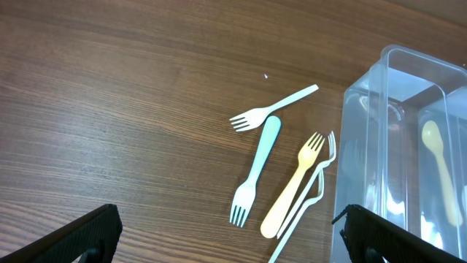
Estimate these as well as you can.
31 centimeters forward along the gripper axis — would that still leave it short of the yellow fork near [310, 150]?
No

Is the white fork near [246, 120] less than 60 centimeters from the gripper's fingertips?
Yes

Horizontal alignment with the yellow fork near [310, 150] requires moving which way, left or right?
Right

